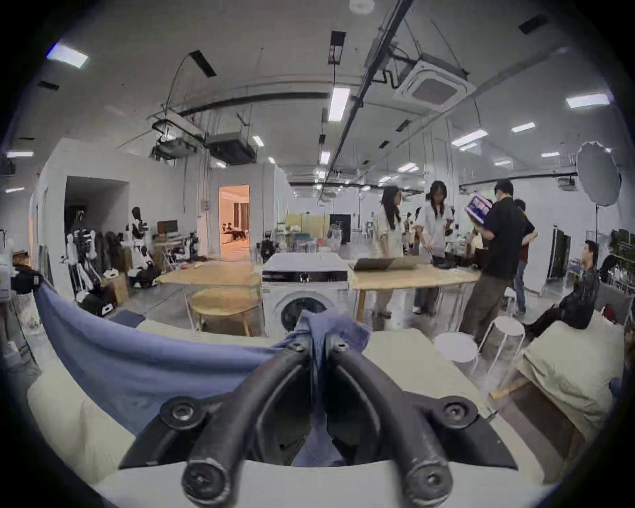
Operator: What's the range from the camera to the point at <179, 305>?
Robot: 2.19 metres
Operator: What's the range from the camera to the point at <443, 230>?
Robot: 1.87 metres
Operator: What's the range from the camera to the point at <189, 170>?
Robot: 4.69 metres
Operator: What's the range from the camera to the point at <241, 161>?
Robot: 5.34 metres
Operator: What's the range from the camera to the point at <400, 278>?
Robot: 1.34 metres
